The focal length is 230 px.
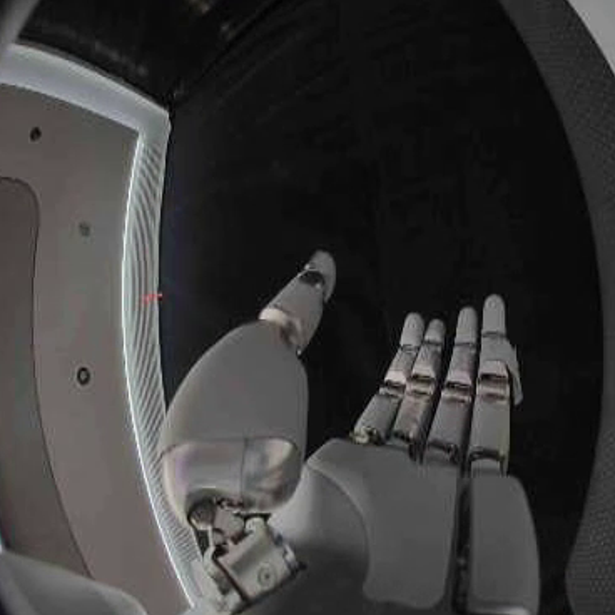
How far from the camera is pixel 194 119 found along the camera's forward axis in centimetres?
122.0

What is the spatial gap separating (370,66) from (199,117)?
3.655 feet

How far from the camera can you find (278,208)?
0.758m

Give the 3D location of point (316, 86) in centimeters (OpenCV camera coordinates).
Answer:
(1.3, -67.1, 70.9)

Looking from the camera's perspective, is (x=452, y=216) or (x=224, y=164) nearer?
(x=452, y=216)

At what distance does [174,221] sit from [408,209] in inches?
48.59

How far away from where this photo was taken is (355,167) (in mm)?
612

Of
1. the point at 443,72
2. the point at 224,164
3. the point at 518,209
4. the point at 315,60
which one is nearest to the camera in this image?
the point at 518,209

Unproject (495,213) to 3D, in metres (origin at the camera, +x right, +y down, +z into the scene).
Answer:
(0.435, -0.184, 0.397)

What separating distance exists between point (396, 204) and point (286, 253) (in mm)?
359

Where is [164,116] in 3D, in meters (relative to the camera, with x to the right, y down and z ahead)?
(-1.008, -1.027, 1.193)

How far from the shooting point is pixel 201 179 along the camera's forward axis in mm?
1066

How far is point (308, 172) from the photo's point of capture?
0.699 metres

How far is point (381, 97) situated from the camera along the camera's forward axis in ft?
1.878

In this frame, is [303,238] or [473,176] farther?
[303,238]

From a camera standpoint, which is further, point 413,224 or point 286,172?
point 286,172

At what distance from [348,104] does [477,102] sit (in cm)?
40.5

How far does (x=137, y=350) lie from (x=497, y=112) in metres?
1.617

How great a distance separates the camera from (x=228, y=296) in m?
0.870

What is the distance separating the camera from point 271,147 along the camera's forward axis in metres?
0.801

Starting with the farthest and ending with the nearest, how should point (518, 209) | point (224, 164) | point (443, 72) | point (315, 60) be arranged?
point (224, 164) > point (315, 60) > point (443, 72) > point (518, 209)

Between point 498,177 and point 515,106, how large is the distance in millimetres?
205

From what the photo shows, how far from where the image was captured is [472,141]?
1.417 ft
